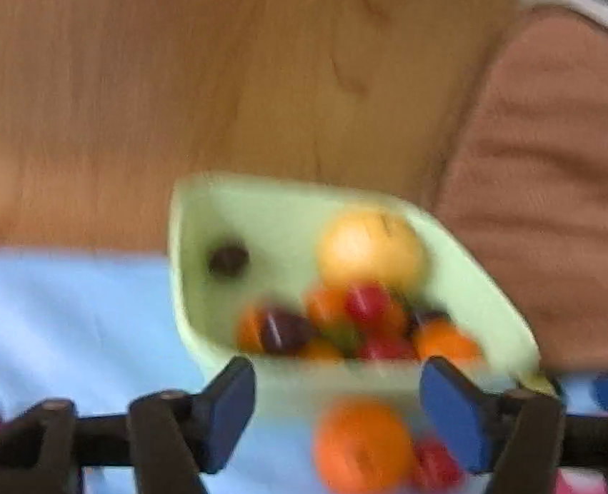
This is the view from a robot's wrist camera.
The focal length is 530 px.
farther from camera (the spot at pixel 137,310 vs the spot at pixel 281,224): the spot at pixel 281,224
the spot at pixel 444,387/the spot at pixel 231,58 farther from lens: the spot at pixel 231,58
camera depth of the spot at pixel 274,158: 0.37m
the spot at pixel 309,472 camera range: 0.21m
the spot at pixel 201,169 z-depth: 0.35m
